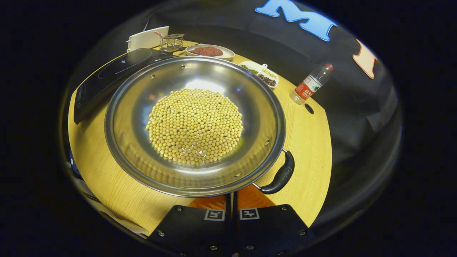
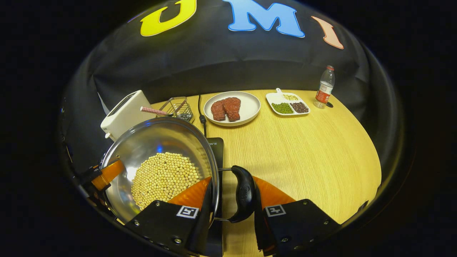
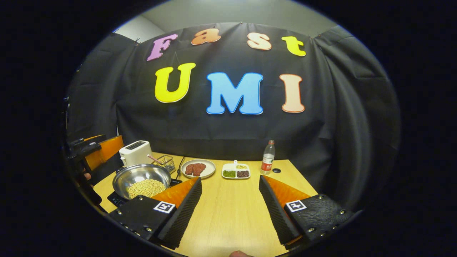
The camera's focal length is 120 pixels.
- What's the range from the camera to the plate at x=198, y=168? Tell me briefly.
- Depth: 62.5 centimeters.
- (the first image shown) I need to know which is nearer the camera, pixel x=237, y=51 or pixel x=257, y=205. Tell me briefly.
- Pixel x=257, y=205 is nearer.
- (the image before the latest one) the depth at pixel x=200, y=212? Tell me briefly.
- The camera is 6.5 centimeters from pixel x=200, y=212.
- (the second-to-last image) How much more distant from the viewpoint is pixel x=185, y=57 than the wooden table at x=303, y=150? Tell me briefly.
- 10.2 centimeters behind.
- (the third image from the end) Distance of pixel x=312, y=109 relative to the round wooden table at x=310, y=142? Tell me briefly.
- The distance is about 20.2 centimeters.
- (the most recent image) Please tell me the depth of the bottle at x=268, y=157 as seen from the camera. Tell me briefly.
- Depth: 56.9 centimeters.
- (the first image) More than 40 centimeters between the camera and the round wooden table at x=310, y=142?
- no
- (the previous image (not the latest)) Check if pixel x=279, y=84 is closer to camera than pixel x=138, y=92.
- no
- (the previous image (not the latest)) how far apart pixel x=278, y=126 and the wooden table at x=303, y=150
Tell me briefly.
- Around 11.9 centimeters, point to point.
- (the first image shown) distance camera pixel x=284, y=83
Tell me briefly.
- Approximately 42.5 centimeters.
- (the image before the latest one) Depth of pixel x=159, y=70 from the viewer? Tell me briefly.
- Depth: 40.1 centimeters.
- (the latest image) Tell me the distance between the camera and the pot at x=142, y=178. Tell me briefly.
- It's roughly 37.4 centimeters from the lens.
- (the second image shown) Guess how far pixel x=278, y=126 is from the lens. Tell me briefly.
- 34.5 centimeters or so.
